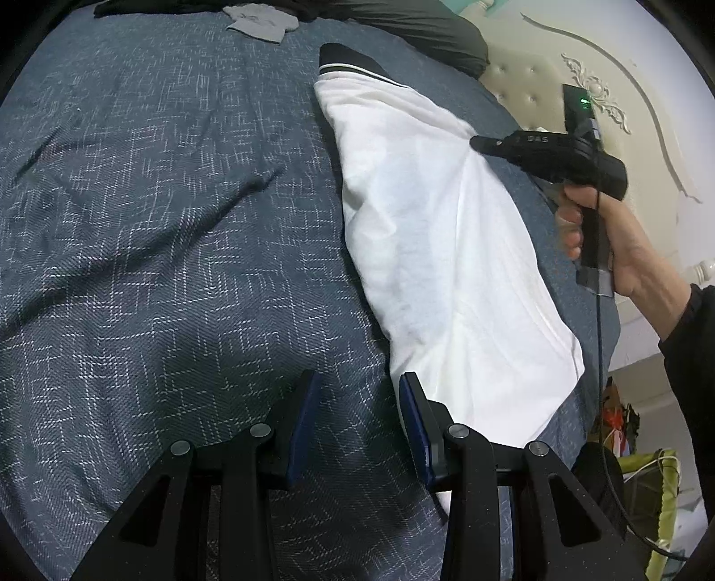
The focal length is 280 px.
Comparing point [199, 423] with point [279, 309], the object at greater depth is point [279, 309].
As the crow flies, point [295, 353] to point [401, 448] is 3.1 inches.
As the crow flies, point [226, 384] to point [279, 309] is 1.8 inches.
